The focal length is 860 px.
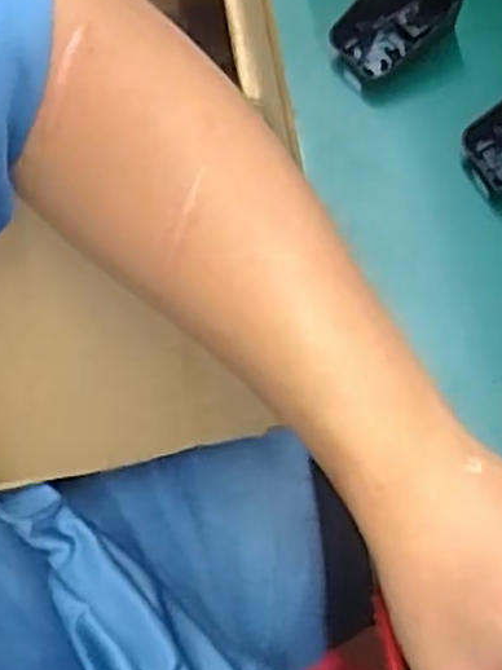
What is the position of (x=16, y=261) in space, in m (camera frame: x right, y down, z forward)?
(-0.109, -0.036, 0.411)

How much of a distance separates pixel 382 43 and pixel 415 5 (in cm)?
2.7

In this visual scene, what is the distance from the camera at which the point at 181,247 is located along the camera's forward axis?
0.324 metres

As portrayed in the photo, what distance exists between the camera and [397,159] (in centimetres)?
44.0

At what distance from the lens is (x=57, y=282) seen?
1.377ft

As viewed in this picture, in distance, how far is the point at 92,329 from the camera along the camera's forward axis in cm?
43.5

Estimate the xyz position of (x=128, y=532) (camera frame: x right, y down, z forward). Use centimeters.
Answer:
(-6.6, 10.5, 51.3)

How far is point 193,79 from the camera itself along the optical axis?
12.53 inches

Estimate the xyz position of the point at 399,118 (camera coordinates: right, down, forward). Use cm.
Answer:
(7.9, -11.5, 44.1)

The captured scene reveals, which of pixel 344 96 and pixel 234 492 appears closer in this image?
pixel 344 96

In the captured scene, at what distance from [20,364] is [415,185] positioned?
0.217 metres

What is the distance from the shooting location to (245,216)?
31.8 cm

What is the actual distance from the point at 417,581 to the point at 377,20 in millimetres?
282

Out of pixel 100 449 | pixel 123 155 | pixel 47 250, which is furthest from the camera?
pixel 100 449

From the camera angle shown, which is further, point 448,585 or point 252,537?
point 252,537

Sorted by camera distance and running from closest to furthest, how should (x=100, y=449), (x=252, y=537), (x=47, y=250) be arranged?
(x=47, y=250) → (x=100, y=449) → (x=252, y=537)

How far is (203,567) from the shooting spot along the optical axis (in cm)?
51.3

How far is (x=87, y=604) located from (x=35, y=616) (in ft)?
0.127

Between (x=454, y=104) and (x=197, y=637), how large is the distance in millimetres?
303

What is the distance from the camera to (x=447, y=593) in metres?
0.310

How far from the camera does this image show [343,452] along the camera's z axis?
13.07 inches

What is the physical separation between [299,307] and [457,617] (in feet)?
0.383

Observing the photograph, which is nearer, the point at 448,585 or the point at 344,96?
the point at 448,585
